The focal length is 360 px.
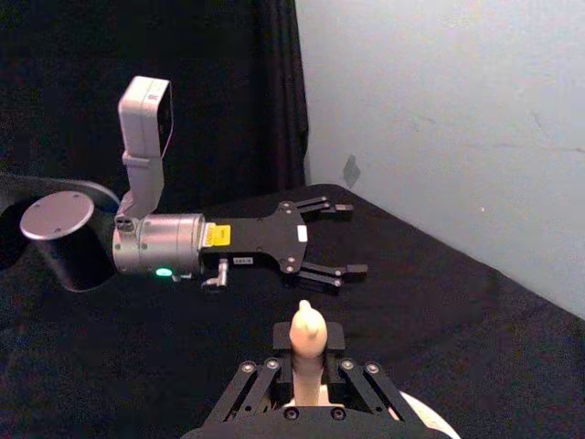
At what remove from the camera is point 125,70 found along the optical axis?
791 millimetres

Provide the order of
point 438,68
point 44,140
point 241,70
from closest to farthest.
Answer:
point 438,68 → point 44,140 → point 241,70

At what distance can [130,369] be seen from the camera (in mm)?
358

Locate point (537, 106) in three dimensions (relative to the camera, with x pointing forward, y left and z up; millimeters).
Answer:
(393, -273, 125)

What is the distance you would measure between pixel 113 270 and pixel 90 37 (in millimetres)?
643

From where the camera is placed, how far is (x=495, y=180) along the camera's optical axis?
46.2cm

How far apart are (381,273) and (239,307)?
0.20m

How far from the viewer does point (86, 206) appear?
310mm

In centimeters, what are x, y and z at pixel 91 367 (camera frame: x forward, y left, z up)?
(36.2, 20.1, -14.9)

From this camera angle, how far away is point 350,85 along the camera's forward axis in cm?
71.4

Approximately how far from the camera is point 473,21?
0.44 meters

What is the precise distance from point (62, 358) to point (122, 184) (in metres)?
0.58

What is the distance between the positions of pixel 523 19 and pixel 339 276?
1.141ft

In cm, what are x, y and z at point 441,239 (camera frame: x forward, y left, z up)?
(57.9, -24.3, -3.1)

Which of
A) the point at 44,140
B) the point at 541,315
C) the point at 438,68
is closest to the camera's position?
the point at 541,315

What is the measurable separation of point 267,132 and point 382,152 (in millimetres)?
380

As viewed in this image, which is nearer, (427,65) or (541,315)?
(541,315)

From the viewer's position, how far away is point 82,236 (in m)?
0.30

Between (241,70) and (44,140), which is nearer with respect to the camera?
(44,140)

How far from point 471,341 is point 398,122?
376 millimetres

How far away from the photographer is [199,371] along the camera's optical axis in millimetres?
355

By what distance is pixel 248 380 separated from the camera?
12.4 centimetres

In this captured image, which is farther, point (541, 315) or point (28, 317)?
point (28, 317)
